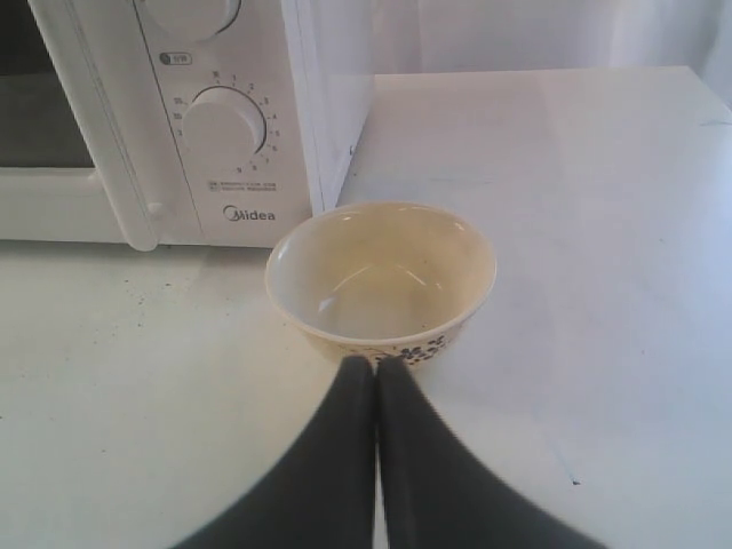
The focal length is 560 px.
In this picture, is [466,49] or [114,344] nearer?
[114,344]

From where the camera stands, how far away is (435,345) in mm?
280

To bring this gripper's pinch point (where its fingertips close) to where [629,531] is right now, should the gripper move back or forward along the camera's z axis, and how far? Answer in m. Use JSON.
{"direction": "forward", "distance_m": 0.125}

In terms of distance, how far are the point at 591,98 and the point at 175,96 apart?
0.48 meters

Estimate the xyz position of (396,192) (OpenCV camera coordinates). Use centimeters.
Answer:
(2.8, -5.2, 49.6)

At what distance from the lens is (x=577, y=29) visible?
741 mm

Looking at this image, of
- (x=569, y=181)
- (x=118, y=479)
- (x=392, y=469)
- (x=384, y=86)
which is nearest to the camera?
(x=392, y=469)

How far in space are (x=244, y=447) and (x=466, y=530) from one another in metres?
0.25

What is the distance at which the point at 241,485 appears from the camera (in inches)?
10.86

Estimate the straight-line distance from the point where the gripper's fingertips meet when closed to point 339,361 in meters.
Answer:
0.17

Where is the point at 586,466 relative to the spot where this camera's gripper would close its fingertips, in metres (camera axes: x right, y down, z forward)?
(0.104, 0.069, 0.151)

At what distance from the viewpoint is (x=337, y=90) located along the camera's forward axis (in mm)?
444

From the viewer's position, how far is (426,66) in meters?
0.81

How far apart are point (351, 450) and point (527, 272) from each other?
334 mm

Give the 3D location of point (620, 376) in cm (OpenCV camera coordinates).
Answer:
(14.1, 6.9, 31.3)

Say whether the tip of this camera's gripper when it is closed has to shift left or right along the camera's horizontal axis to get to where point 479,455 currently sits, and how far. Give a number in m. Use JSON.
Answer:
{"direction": "right", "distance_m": 0.055}

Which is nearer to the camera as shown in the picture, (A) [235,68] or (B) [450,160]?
(A) [235,68]

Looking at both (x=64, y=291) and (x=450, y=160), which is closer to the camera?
(x=64, y=291)

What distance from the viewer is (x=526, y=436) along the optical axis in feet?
0.94

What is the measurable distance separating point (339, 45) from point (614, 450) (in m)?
0.34

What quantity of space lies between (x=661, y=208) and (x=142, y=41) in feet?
1.27

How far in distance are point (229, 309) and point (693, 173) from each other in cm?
40.1

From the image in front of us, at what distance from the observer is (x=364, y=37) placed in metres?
0.56

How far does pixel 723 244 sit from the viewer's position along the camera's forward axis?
1.325 feet

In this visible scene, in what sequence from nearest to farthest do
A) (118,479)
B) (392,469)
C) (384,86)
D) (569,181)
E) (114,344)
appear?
(392,469) → (118,479) → (114,344) → (569,181) → (384,86)

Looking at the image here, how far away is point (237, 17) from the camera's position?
30.0 cm

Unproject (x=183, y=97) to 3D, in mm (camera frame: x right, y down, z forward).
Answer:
(-106, -90, 331)
